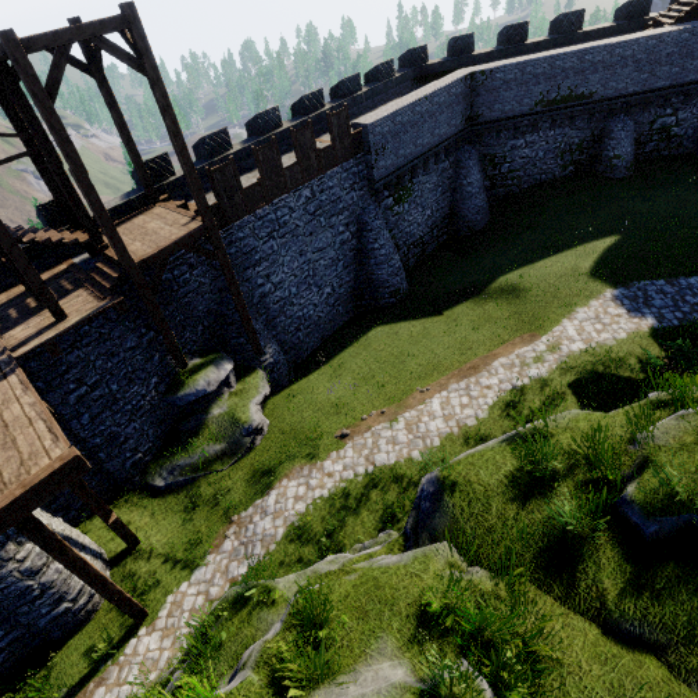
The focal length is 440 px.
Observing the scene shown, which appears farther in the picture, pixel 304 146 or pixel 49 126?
pixel 304 146

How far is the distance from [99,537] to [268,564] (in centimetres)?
559

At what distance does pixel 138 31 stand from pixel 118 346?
29.0 ft

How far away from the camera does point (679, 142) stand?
26203 millimetres

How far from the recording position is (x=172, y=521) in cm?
1438

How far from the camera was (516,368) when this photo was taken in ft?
52.9

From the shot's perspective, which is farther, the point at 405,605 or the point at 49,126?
the point at 49,126

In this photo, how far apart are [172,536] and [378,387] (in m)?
8.73

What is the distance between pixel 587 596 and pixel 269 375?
562 inches

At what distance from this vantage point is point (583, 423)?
8991 millimetres

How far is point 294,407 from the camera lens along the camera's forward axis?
1776 cm

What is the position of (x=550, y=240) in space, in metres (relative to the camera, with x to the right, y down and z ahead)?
(10.24, -5.60, 23.14)

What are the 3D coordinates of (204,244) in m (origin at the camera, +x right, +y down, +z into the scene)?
(-5.32, -3.84, 15.88)

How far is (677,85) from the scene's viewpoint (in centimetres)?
2373

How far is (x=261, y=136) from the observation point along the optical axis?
790 inches

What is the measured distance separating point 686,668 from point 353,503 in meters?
8.28

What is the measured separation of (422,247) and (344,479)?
55.3ft

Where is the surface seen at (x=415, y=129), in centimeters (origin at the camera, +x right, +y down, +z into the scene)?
(318, -1065, 2131)

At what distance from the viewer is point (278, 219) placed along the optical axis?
1791 centimetres

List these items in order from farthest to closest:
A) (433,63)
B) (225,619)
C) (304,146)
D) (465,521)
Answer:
(433,63) > (304,146) > (225,619) > (465,521)

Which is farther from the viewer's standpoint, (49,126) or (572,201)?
(572,201)

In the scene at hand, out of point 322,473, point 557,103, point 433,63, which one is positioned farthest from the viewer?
point 433,63

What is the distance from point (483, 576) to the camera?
703 centimetres
